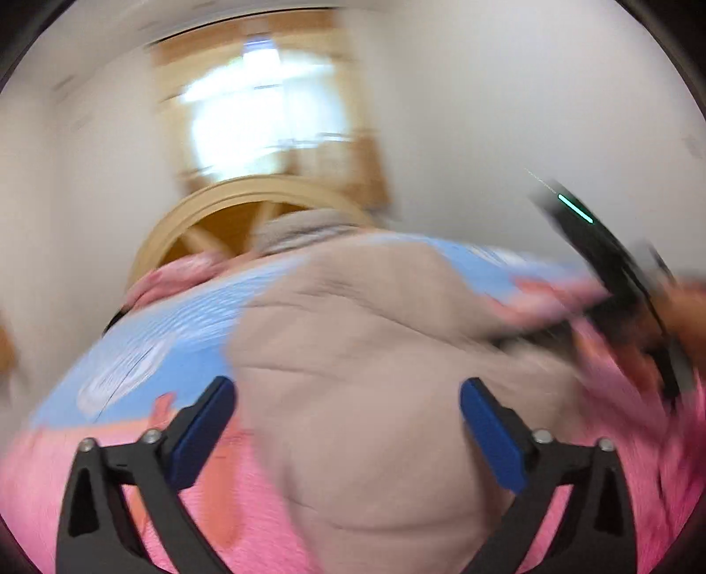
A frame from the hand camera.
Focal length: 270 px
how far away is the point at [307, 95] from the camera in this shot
1.54m
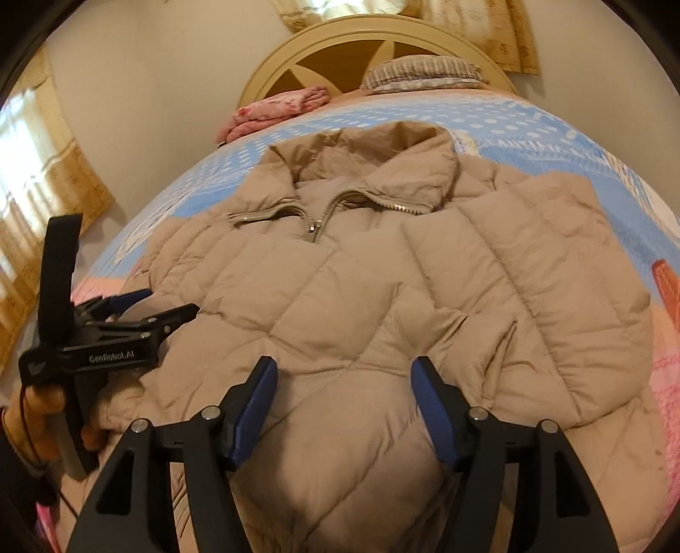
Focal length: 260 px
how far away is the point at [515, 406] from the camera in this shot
0.08m
